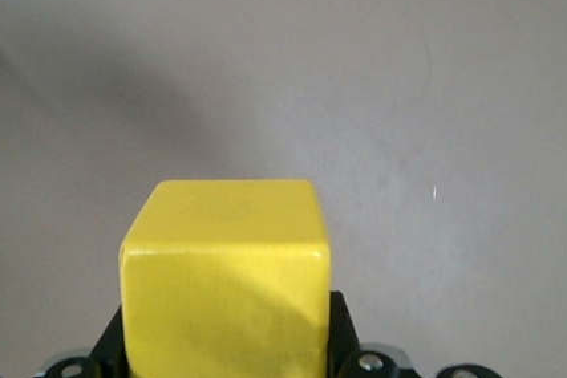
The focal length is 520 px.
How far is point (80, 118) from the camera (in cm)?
37.2
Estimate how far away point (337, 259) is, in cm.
38.5
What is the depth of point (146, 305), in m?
0.122
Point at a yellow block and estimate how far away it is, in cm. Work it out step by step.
Pixel: (225, 260)
Edges: (122, 303), (328, 303)
Size in pixels = 328 − 122 = 206 px
Actual size ≈ 4.9 cm
Distance = focal length × actual size ÷ size in pixels = 520 × 4.9 ÷ 206 = 12.4 cm
